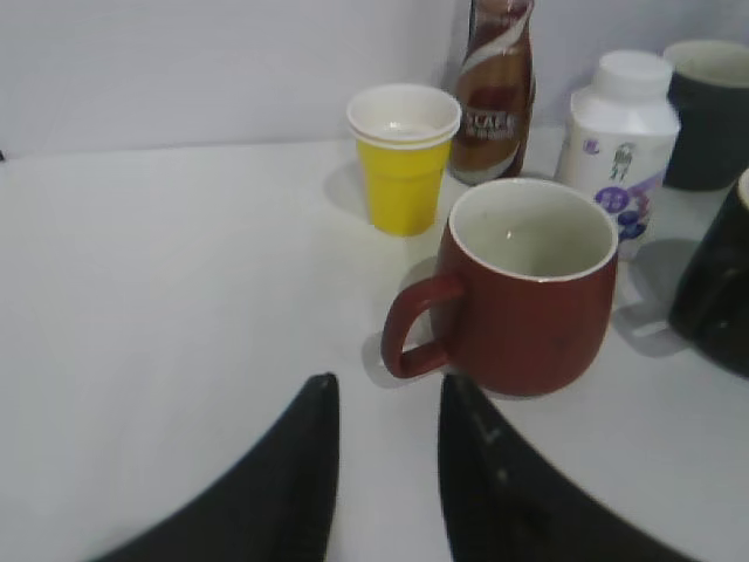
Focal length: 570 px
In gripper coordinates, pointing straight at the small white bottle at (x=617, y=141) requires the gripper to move up.
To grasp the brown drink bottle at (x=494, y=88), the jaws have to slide right.
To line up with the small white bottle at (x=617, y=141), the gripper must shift right.
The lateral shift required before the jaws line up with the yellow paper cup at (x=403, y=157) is 0.5 inches to the right.
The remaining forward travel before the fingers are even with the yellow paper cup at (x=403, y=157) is 9.6 inches.
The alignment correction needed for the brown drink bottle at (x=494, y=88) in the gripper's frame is 3.0 inches to the right and 1.8 inches up.
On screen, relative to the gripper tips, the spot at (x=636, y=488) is lower.
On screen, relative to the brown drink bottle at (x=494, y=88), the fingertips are lower.
